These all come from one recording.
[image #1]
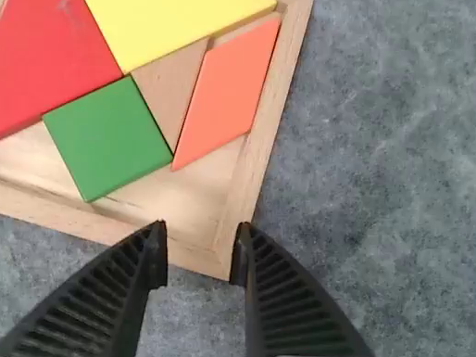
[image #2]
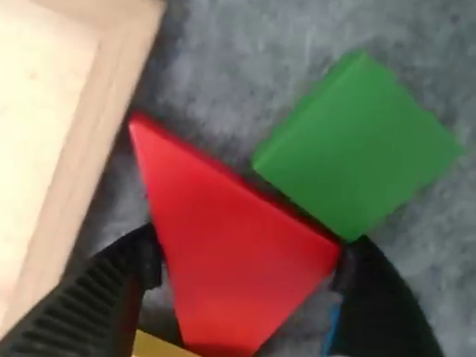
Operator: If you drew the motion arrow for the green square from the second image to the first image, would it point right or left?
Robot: Left
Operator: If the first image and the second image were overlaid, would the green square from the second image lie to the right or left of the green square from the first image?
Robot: Right
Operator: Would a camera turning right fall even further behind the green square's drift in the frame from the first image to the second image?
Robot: No
